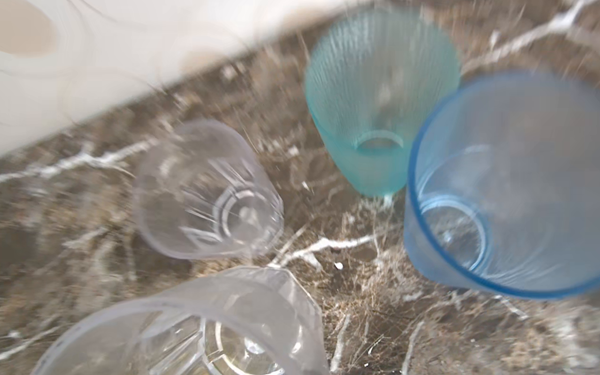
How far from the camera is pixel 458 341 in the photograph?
21.9 cm

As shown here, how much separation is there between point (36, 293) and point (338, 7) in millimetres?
399

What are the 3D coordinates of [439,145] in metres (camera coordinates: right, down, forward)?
(0.064, -0.017, 0.141)

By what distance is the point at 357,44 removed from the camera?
18.3cm

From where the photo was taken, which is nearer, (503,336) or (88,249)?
(503,336)

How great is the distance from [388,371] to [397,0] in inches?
12.35

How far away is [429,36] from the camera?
16.8 cm

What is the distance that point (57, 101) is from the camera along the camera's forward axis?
1.168 ft

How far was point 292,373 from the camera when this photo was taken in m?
0.079

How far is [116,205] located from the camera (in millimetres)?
329

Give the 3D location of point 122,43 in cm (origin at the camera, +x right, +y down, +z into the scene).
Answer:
(-16.3, -12.4, 32.0)

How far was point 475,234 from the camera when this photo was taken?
0.236m

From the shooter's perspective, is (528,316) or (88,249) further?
(88,249)

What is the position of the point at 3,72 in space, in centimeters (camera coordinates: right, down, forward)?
(-26.6, -9.5, 31.7)

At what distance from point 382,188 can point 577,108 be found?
0.131 metres

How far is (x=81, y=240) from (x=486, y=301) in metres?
0.370

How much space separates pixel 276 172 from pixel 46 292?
0.248m

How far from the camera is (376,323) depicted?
238 millimetres

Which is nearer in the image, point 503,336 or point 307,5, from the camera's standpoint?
point 503,336

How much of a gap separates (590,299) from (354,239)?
17.3 centimetres

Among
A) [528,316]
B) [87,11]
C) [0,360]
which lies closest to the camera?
[528,316]

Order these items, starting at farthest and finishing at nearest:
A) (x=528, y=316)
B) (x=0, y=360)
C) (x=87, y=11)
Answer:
(x=0, y=360)
(x=87, y=11)
(x=528, y=316)

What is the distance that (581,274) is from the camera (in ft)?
0.346
